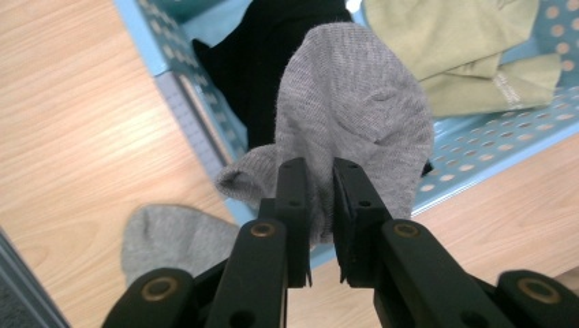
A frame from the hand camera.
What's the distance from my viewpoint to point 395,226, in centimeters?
7.3cm
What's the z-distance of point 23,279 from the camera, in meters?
0.928m
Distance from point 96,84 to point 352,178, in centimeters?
23.8cm
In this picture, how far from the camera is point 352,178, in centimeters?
9.4cm
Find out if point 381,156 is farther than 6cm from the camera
Yep
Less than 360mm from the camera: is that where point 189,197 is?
Yep
